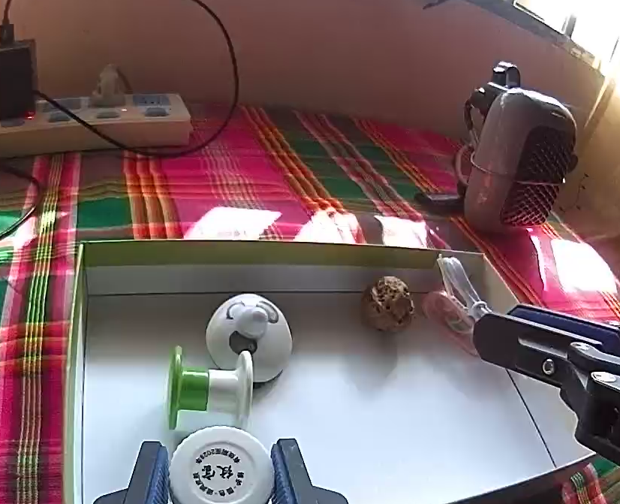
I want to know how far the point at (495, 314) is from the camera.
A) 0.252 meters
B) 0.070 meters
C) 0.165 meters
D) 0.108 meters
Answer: C
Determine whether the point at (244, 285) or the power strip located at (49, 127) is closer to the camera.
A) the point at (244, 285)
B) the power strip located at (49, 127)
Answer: A
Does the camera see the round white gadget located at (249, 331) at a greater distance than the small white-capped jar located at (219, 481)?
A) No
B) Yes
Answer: B
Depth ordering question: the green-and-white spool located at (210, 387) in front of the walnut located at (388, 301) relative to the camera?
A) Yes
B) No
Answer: A
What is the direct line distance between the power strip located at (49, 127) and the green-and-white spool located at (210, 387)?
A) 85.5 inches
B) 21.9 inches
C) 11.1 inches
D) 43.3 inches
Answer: C
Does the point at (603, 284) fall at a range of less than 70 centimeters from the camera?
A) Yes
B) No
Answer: A
